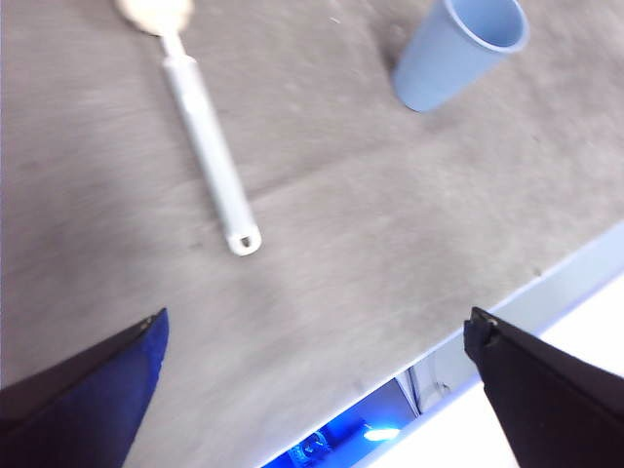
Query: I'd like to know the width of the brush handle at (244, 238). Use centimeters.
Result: 2.3
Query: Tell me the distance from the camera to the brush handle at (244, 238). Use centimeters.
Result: 33.0
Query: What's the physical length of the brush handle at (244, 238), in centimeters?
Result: 16.2
